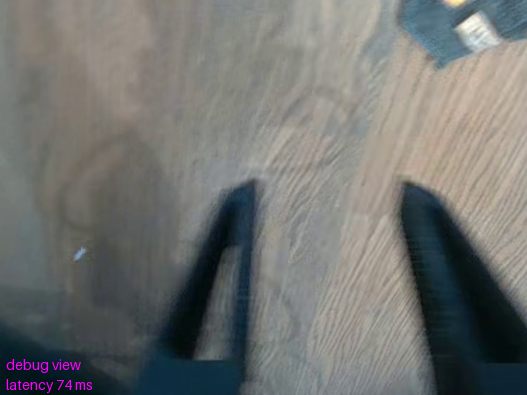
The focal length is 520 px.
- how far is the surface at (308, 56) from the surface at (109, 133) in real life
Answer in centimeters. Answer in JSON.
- {"estimate_cm": 16.0}
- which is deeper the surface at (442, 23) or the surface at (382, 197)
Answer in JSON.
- {"estimate": "surface at (382, 197)"}
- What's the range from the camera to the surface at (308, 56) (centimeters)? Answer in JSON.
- {"estimate_cm": 36.1}
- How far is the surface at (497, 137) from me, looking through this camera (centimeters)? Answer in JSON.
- {"estimate_cm": 39.1}
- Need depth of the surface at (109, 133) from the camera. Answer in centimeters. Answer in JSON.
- {"estimate_cm": 40.0}
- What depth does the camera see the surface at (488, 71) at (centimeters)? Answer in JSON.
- {"estimate_cm": 36.0}
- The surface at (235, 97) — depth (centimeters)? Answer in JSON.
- {"estimate_cm": 38.1}
